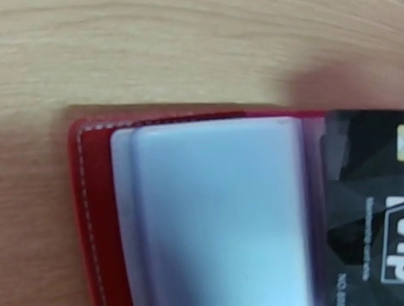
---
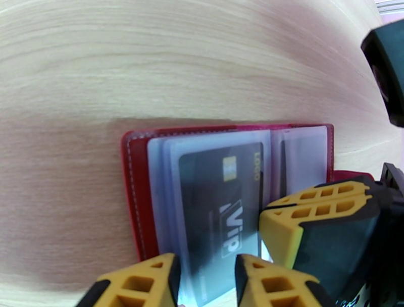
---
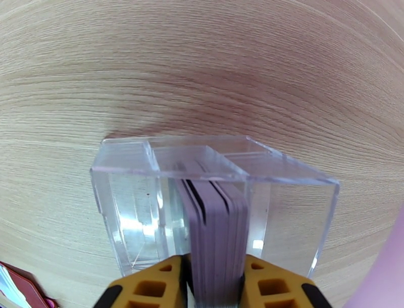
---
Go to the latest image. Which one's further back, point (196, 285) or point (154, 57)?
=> Point (154, 57)
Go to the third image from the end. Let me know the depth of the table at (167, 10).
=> 119 millimetres
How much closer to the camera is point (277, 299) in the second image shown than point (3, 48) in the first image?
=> 40 millimetres
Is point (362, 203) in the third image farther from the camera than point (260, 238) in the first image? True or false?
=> True
